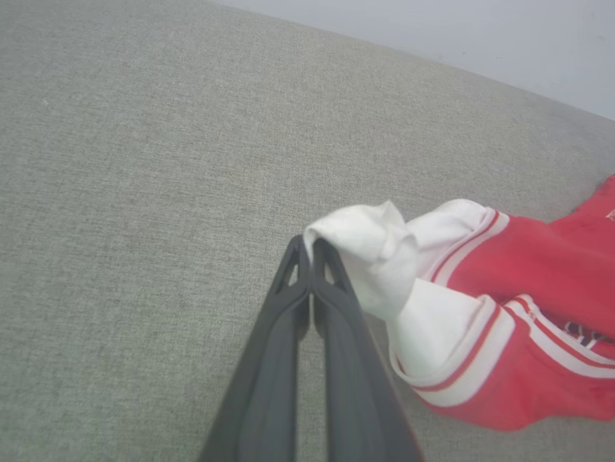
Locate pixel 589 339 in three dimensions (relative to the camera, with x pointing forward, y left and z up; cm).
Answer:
(17.3, -16.5, -6.4)

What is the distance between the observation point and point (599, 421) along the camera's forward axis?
0.617 feet

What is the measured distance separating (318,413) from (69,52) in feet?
1.080

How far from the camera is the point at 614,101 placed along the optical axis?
23.86 inches

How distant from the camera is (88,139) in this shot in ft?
0.682

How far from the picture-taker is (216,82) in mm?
267

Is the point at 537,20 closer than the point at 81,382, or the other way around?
the point at 81,382

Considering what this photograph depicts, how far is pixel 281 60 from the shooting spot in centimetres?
31.2

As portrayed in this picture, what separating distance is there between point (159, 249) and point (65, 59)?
0.658ft

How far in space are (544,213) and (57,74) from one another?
41.3 centimetres

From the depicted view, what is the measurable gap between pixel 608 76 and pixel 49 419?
3.025 ft

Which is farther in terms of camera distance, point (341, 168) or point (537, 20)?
point (537, 20)

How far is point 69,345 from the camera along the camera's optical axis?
0.150m

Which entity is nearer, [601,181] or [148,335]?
[148,335]

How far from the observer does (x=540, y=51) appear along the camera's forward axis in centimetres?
54.3

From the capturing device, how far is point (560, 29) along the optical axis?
508 millimetres

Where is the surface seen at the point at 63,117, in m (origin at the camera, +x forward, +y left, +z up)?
(0.215, 0.167, 0.078)

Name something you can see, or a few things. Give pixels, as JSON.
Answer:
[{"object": "white sleeve", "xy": [375, 257]}]
